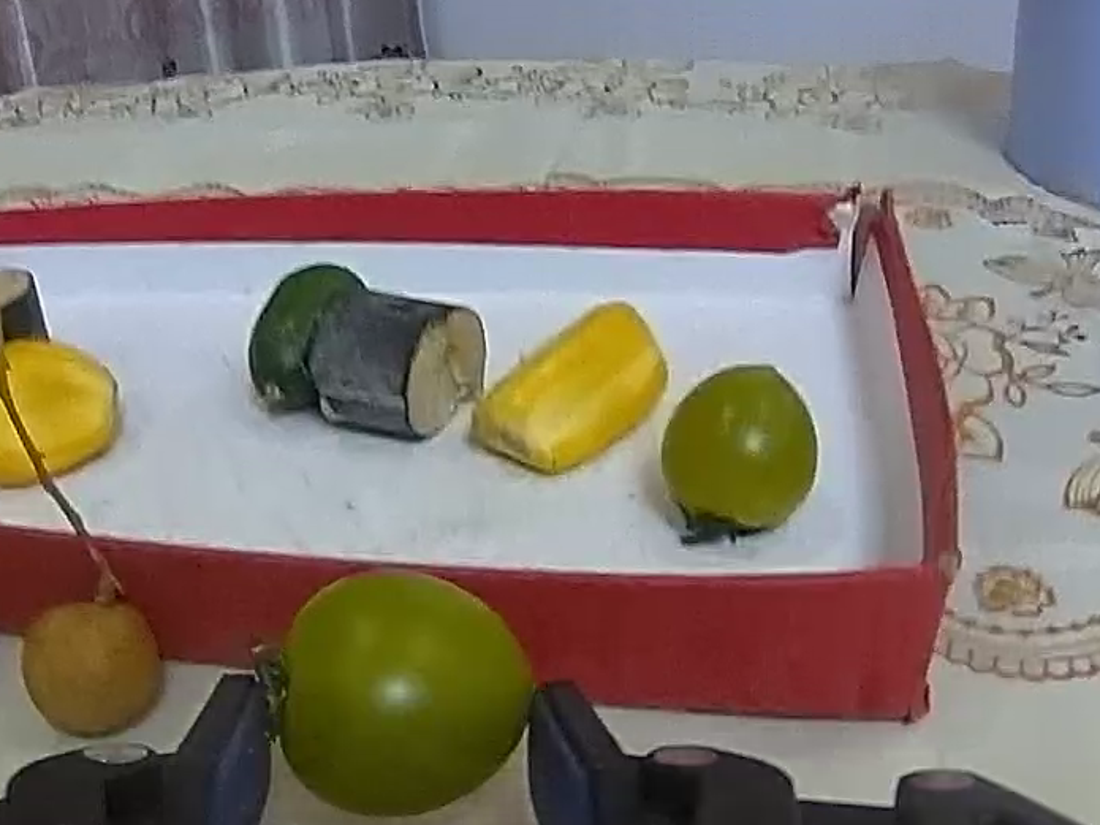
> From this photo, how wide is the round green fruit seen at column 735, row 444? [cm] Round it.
approximately 3 centimetres
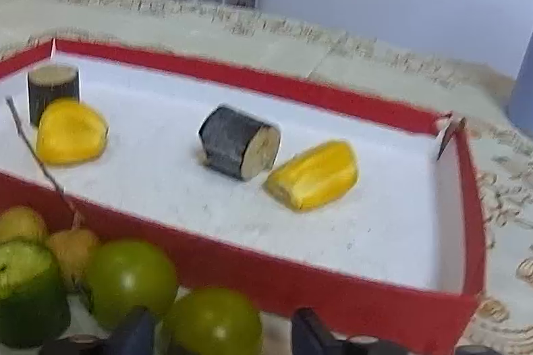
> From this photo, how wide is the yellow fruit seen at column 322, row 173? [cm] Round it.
approximately 3 centimetres
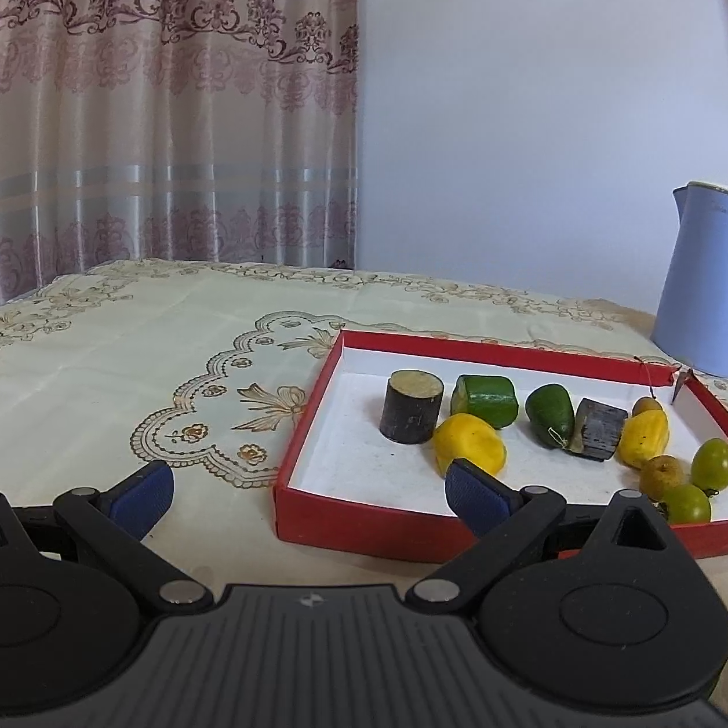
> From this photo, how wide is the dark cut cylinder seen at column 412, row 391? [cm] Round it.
approximately 3 centimetres
